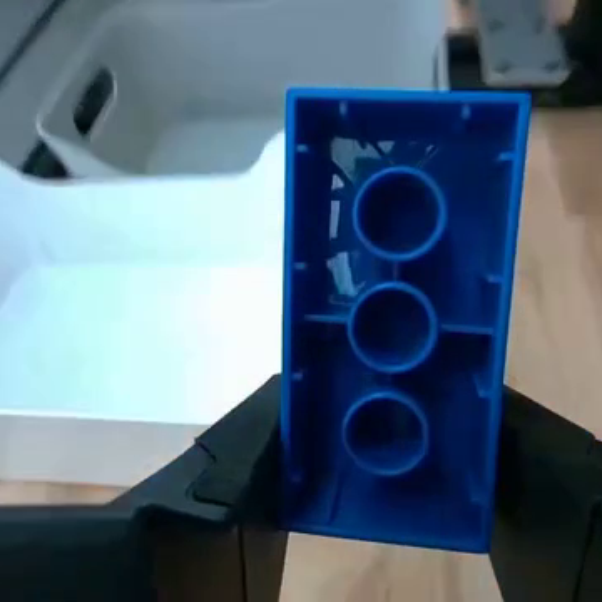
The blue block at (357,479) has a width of 3 centimetres.
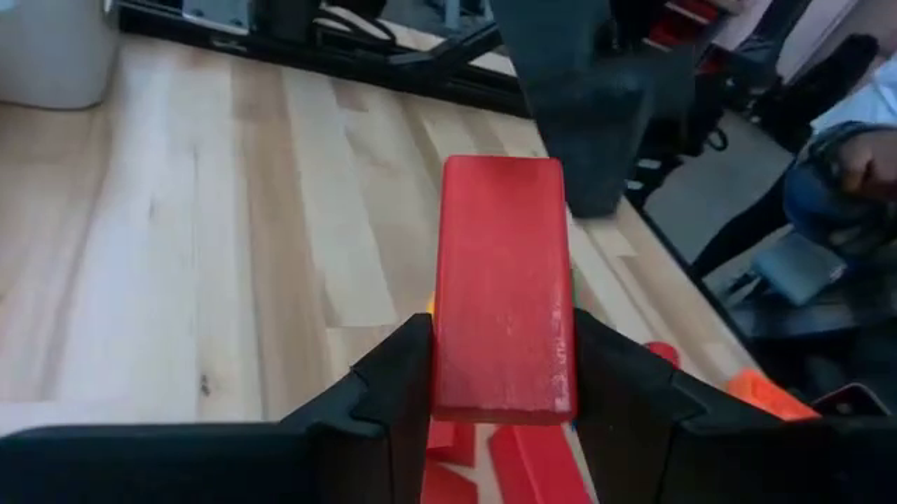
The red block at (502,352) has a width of 3 centimetres.
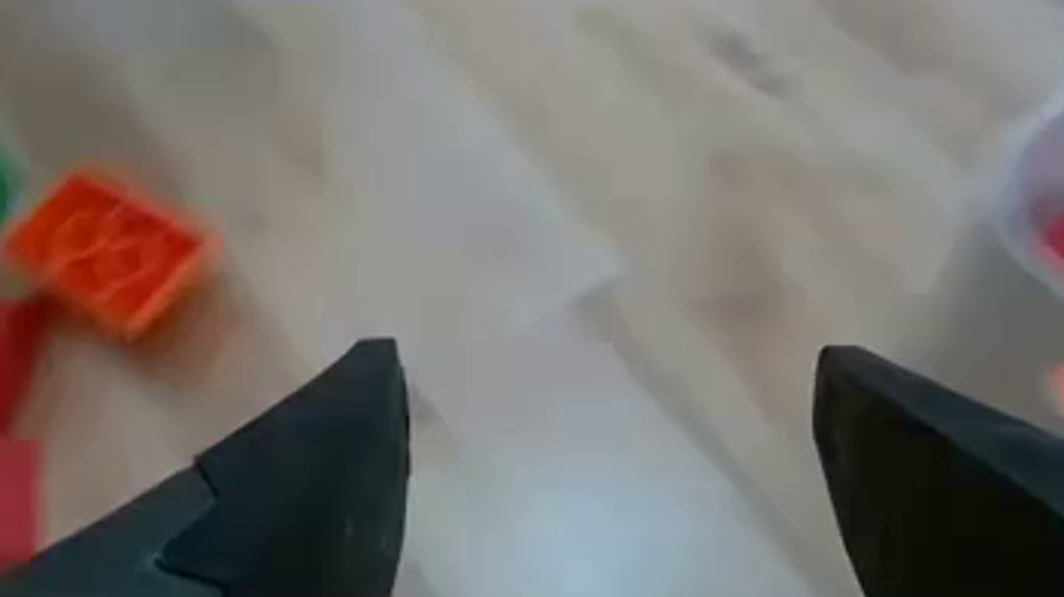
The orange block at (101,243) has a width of 3 centimetres.
